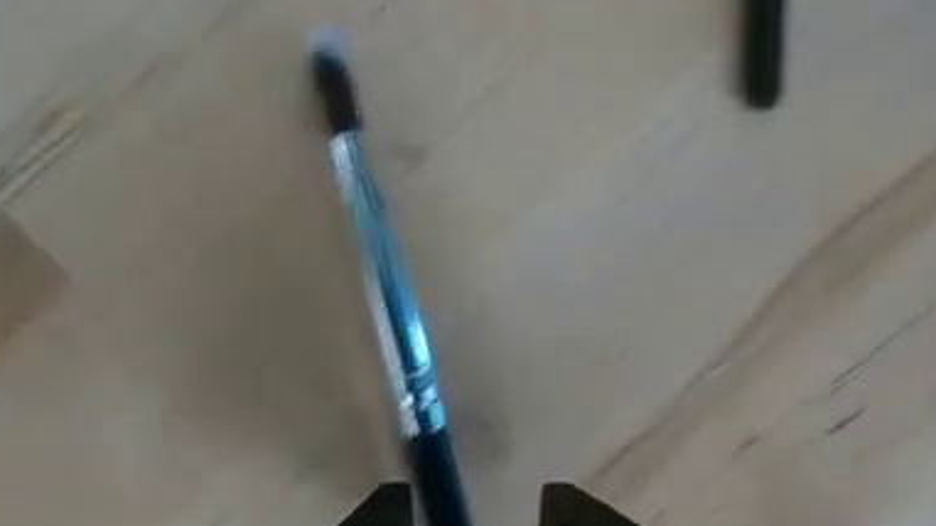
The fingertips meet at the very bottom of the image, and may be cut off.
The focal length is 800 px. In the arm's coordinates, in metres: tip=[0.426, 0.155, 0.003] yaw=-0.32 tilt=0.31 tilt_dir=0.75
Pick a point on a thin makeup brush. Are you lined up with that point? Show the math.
Thin makeup brush: at (404, 352)
Where the gripper would land: (480, 502)
Gap right in the image: about -0.010 m
Gap up in the image: about 0.022 m
Image right, in the arm's axes = (cos(yaw), sin(yaw)) = (cos(-0.32), sin(-0.32)) = (0.949, -0.315)
Image up, in the arm's axes = (-sin(yaw), cos(yaw)) = (0.315, 0.949)
Move = gap right * image right + gap up * image up = -0.010 * (0.949, -0.315) + 0.022 * (0.315, 0.949) = (-0.003, 0.024) m
Goal = tip + move = (0.426, 0.155) + (-0.003, 0.024) = (0.423, 0.179) m
Length of the move = sqrt((-0.003)^2 + 0.024^2) = 0.024 m
Lined up (within 0.02 m)? 0.024 >= 0.02, so no
